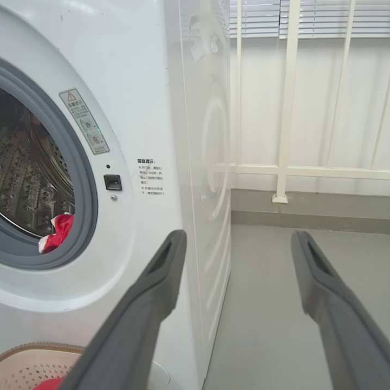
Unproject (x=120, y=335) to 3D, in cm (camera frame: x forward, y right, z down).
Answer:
(6.5, -1.8, 3.4)

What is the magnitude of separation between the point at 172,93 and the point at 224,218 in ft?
1.506

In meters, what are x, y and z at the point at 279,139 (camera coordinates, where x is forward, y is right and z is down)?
(1.288, 0.413, -0.271)

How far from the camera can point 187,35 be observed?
1.109ft

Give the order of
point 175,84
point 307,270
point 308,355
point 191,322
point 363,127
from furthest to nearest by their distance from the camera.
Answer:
1. point 363,127
2. point 308,355
3. point 191,322
4. point 175,84
5. point 307,270

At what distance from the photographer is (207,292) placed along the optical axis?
1.758 ft

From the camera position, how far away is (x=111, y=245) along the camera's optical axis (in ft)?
1.420

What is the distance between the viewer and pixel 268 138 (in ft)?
4.273

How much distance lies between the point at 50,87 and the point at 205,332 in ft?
1.644

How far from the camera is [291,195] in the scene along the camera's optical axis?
54.24 inches

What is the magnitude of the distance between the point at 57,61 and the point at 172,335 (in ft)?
1.427

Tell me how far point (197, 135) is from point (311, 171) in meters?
0.994

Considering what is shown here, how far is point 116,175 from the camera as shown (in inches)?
15.06

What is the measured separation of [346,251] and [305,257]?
109.0cm

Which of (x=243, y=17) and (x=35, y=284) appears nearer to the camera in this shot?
(x=35, y=284)

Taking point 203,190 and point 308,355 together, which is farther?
point 308,355

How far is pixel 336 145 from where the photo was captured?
123.1 centimetres

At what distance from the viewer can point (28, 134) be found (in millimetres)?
825

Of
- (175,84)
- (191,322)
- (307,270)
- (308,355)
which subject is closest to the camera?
(307,270)

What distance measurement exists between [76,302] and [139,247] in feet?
0.658

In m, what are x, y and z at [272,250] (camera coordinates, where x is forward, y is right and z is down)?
(1.041, 0.313, 0.224)

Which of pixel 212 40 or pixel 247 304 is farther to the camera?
pixel 247 304

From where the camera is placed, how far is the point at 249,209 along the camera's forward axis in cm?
125.0
